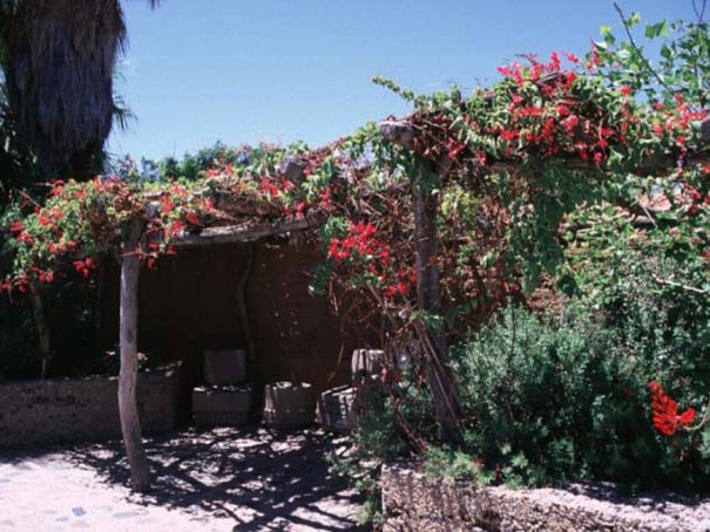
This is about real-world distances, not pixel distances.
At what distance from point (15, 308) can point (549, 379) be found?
20.6 feet

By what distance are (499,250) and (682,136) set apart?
1.37m

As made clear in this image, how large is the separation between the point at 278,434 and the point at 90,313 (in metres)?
2.90

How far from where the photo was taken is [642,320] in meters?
4.63

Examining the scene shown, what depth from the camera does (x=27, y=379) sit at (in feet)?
26.0

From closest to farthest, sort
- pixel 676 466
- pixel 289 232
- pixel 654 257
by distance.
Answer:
pixel 676 466
pixel 654 257
pixel 289 232

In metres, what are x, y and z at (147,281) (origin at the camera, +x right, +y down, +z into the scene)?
(-2.54, 0.19, 9.36)

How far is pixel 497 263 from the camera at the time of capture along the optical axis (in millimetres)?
4561

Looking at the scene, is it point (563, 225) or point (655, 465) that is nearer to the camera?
point (655, 465)

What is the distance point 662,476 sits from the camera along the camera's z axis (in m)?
3.95

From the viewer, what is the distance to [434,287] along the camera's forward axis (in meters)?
4.58

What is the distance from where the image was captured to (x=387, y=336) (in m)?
4.94

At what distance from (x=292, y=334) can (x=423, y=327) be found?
4352 millimetres

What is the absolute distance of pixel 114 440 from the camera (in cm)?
785

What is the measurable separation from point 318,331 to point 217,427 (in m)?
1.51

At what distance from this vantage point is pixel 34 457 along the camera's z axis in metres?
7.20

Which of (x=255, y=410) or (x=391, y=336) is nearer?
(x=391, y=336)

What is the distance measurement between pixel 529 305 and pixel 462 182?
2268 millimetres

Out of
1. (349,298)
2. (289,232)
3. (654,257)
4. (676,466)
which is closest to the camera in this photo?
(676,466)

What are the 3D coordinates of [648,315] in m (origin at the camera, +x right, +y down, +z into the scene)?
(1.77, 0.30, 4.62)

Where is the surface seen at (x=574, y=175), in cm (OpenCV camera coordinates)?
(106, -44, 371)

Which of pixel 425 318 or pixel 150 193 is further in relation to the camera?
pixel 150 193

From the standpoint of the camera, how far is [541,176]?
3.76 m
